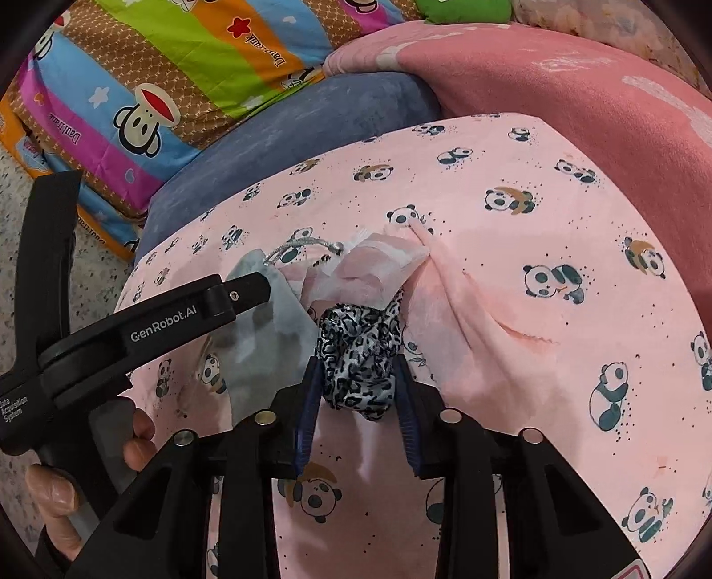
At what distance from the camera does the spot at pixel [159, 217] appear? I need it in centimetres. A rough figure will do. Roughly 43 centimetres.
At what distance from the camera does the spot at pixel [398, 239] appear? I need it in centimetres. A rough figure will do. Roughly 14 centimetres.
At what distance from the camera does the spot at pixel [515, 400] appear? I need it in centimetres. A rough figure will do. Roughly 10 centimetres.
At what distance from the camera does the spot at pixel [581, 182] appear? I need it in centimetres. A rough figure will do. Roughly 14 centimetres.
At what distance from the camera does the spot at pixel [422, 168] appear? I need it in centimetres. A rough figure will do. Roughly 20 centimetres.
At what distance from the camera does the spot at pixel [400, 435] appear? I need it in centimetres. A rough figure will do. Roughly 11 centimetres.
